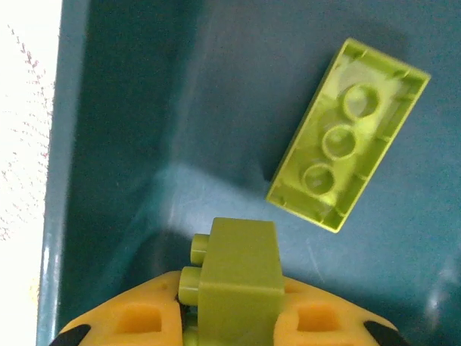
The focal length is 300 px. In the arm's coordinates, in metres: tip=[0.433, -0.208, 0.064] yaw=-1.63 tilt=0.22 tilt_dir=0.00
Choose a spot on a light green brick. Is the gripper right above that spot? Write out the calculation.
Light green brick: pixel (239, 276)
Spot straight below the gripper: (227, 290)
Gap right in the picture: about 0.003 m
Gap up in the picture: about 0.018 m
Picture right, in the arm's axes = (cos(yaw), sin(yaw)) = (cos(-1.63), sin(-1.63)) = (-0.059, -0.998)
Picture up, in the arm's axes = (-sin(yaw), cos(yaw)) = (0.998, -0.059)
Move = gap right * picture right + gap up * picture up = 0.003 * (-0.059, -0.998) + 0.018 * (0.998, -0.059) = (0.018, -0.004) m
Target = tip + move = (0.433, -0.208) + (0.018, -0.004) = (0.451, -0.212) m
Length of the move = sqrt(0.018^2 + (-0.004)^2) = 0.018 m
Lined up (within 0.02 m)? 0.018 < 0.02, so yes
